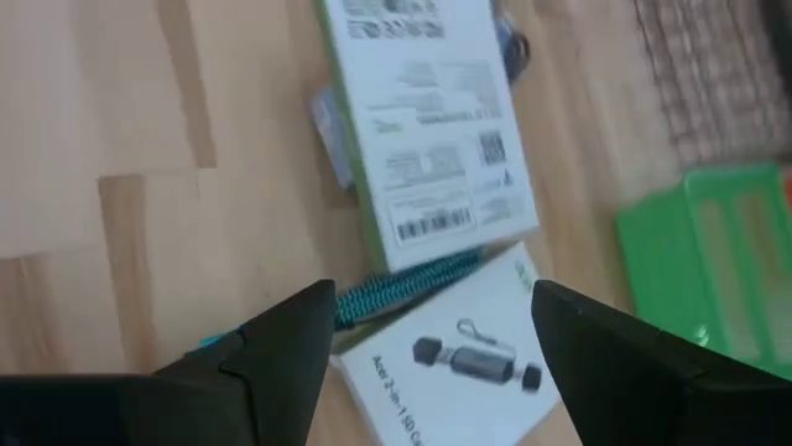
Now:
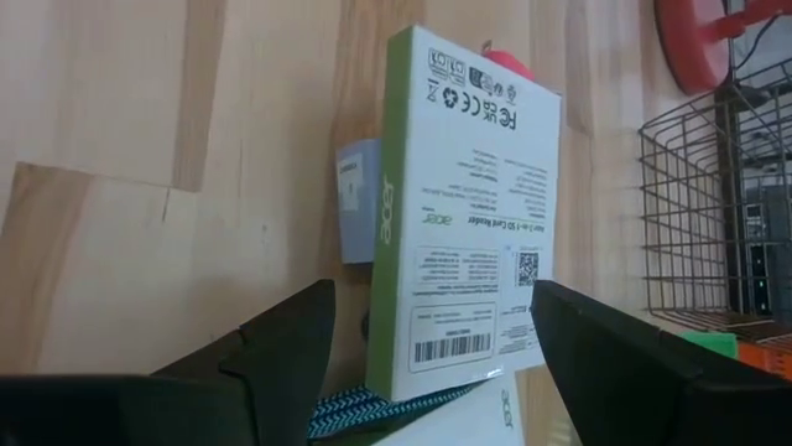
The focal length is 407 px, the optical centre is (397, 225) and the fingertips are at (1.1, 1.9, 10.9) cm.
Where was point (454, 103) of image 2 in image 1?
[378, 33]
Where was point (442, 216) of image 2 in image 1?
[392, 125]
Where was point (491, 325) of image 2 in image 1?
[468, 202]
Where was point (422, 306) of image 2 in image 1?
[396, 197]
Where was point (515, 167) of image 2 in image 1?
[453, 68]
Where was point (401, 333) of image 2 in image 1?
[382, 220]
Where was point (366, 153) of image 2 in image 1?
[325, 96]
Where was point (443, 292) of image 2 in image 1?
[412, 183]
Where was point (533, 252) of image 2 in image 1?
[495, 134]
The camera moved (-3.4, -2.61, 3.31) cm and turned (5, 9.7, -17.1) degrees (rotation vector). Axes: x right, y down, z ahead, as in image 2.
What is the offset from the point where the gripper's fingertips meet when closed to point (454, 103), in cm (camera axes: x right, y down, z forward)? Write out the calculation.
Same point in image 1: (378, 33)
Lens distortion: small
Without the rotation = (378, 33) rotated by (-5, -9.7, 17.1) degrees = (362, 65)
Parallax in x = 362 - 454 = -92 px
Pixels from centre = 362 - 397 = -35 px
Depth = (focal length × move right - pixels from centre × move ahead) / parallax = (407 × (-3.4) - (-35) × 3.31) / (-92) = (-1383.8 - (-115.85)) / (-92) = -1267.95 / (-92) = 13.8 cm
Right of the camera = (x - centre x) × depth / focal length = (454 - 397) × 13.8 / 407 = 1.9 cm
Down from the camera = (y - centre y) × depth / focal length = (103 - 225) × 13.8 / 407 = -4.1 cm
Offset = (right, down, depth) - fingertips = (1.9, -4.1, 13.8) - (1.1, 1.9, 10.9) = (0.8, -6.0, 2.9) cm
Would the fingertips close on that exact spot? no
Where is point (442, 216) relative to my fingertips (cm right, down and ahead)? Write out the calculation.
Same point in image 1: (392, 125)
Lens distortion: small
Without the rotation = (392, 125) rotated by (-5, -9.7, 17.1) degrees = (348, 153)
Parallax in x = 348 - 442 = -94 px
Pixels from centre = 348 - 397 = -49 px
Depth = (focal length × move right - pixels from centre × move ahead) / parallax = (407 × (-3.4) - (-49) × 3.31) / (-94) = (-1383.8 - (-162.19)) / (-94) = -1221.61 / (-94) = 13.0 cm
Right of the camera = (x - centre x) × depth / focal length = (442 - 397) × 13.0 / 407 = 1.4 cm
Down from the camera = (y - centre y) × depth / focal length = (216 - 225) × 13.0 / 407 = -0.3 cm
Offset = (right, down, depth) - fingertips = (1.4, -0.3, 13.0) - (1.1, 1.9, 10.9) = (0.3, -2.2, 2.1) cm
Would the fingertips close on that exact spot? no
